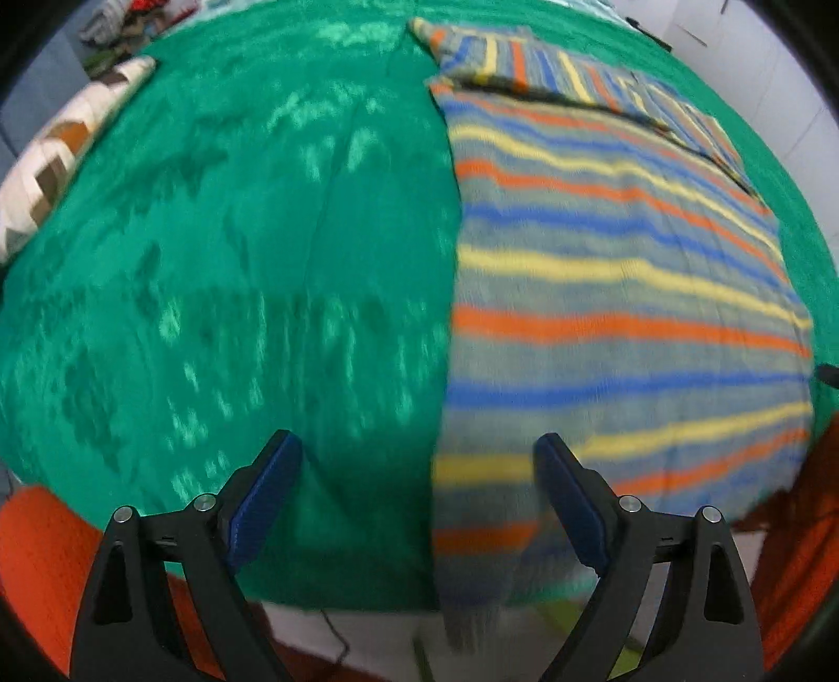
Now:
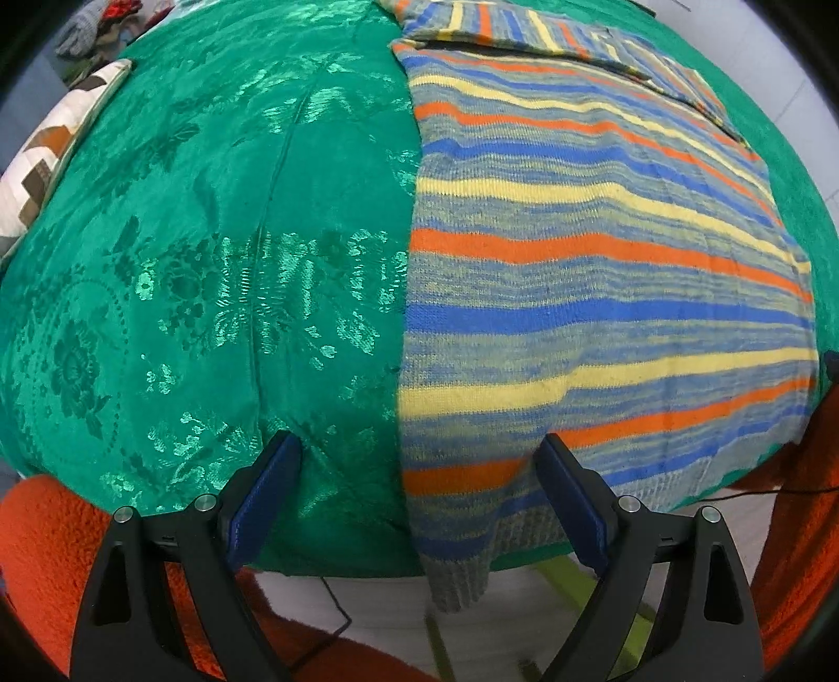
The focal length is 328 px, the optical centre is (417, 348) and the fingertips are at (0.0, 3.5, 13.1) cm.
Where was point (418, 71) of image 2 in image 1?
[459, 120]
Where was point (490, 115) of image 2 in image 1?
[527, 176]
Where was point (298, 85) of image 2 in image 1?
[335, 123]
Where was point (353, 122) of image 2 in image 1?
[394, 174]
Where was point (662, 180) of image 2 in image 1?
[683, 252]
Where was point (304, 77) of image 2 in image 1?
[340, 113]
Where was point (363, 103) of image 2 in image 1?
[403, 152]
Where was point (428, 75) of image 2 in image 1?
[469, 127]
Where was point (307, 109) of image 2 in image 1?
[347, 155]
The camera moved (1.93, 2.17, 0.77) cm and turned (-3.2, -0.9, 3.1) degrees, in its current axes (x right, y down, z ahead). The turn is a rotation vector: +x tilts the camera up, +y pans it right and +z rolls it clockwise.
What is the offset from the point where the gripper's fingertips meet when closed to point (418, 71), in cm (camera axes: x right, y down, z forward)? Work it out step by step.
In image 1: (459, 120)
Lens distortion: too large to triangulate
Estimated depth ≈ 14.6 cm
Right of the camera ≈ 0.1 cm
Down from the camera ≈ -16.9 cm
From the fingertips = (right, down, depth) - fingertips = (0.1, -16.9, 14.6) - (0.0, 3.5, 13.1) = (0.1, -20.4, 1.5) cm
Between the fingers? no
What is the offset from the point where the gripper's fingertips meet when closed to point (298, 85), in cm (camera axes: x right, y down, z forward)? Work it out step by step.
In image 1: (335, 123)
Lens distortion: too large to triangulate
Estimated depth ≈ 14.7 cm
Right of the camera ≈ -7.6 cm
Down from the camera ≈ -16.7 cm
From the fingertips = (right, down, depth) - fingertips = (-7.6, -16.7, 14.7) - (0.0, 3.5, 13.1) = (-7.6, -20.2, 1.6) cm
Between the fingers? no
